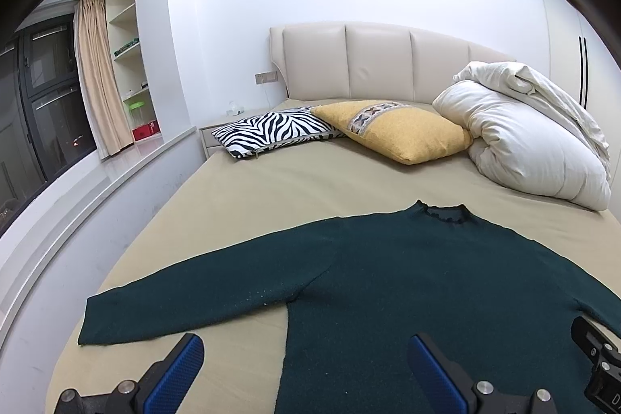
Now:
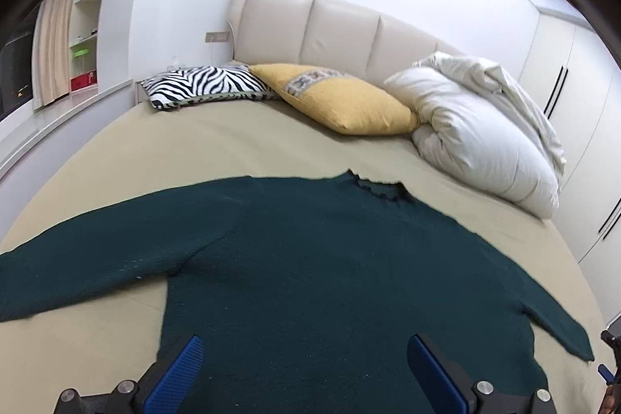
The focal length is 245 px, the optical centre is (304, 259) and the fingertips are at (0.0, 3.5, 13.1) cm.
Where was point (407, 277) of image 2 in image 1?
[473, 289]
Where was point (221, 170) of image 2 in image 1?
[310, 214]
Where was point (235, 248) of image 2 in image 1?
[337, 278]
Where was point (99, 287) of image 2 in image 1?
[227, 314]
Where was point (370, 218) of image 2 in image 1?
[440, 243]
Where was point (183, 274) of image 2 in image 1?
[299, 300]
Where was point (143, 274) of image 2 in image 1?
[268, 301]
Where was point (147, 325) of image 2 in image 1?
[273, 341]
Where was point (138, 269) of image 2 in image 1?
[264, 298]
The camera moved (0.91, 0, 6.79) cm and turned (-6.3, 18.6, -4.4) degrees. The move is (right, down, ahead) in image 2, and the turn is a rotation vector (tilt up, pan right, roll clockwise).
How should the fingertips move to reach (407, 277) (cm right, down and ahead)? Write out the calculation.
In image 1: (473, 289)
Lens distortion: too large to triangulate
Depth ≈ 25.6 cm
Right of the camera ≈ 11.4 cm
Down from the camera ≈ 1.9 cm
From the fingertips = (right, down, depth) − fingertips = (11.4, 1.9, 25.6) − (0.0, 3.5, 13.1) = (11.4, -1.6, 12.5) cm
Between the fingers? no
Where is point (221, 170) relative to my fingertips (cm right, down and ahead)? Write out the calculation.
In image 1: (310, 214)
Lens distortion: too large to triangulate
Depth ≈ 31.1 cm
Right of the camera ≈ -11.5 cm
Down from the camera ≈ -12.4 cm
From the fingertips = (right, down, depth) − fingertips = (-11.5, -12.4, 31.1) − (0.0, 3.5, 13.1) = (-11.5, -15.9, 18.0) cm
Between the fingers? no
